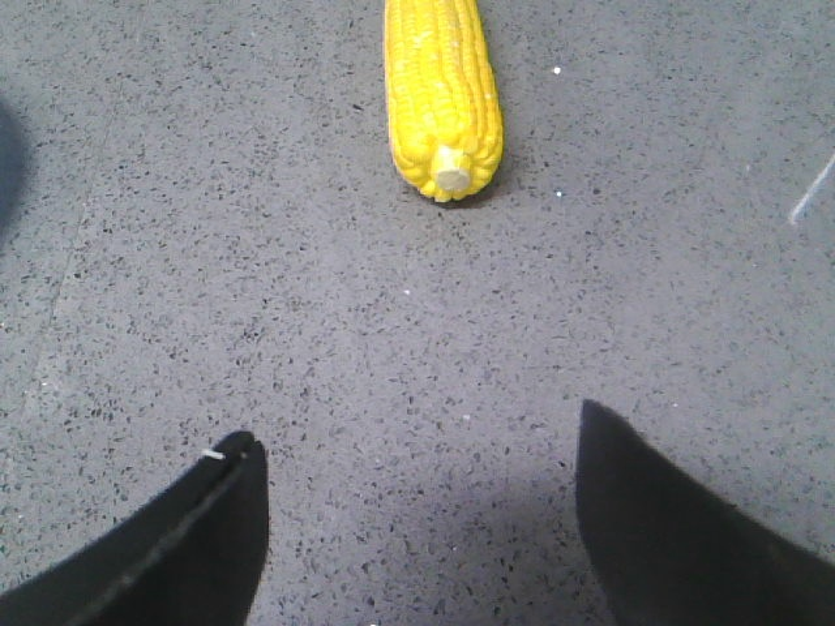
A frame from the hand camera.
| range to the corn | 26.5 centimeters |
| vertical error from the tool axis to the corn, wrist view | up by 4.9 centimeters |
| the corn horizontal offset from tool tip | right by 0.9 centimeters |
